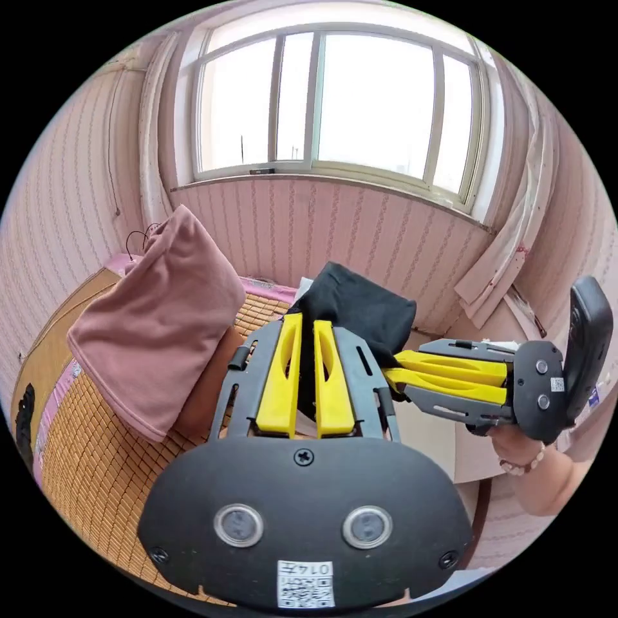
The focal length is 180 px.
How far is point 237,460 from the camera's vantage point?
0.043 m

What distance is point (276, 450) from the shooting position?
0.155 ft

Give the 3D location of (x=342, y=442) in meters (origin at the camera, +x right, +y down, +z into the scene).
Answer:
(0.010, 0.041, 0.050)

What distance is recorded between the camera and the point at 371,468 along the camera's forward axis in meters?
0.042

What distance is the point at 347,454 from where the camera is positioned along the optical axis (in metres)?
0.046

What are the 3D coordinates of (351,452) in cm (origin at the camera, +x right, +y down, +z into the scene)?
(1.3, 4.4, 4.7)

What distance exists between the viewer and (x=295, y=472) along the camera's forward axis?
0.137ft

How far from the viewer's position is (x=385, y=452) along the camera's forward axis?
0.046 meters

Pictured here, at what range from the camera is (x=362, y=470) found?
0.042 meters

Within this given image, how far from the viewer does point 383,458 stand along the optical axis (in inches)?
1.74

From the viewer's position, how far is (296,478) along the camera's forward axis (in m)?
0.040
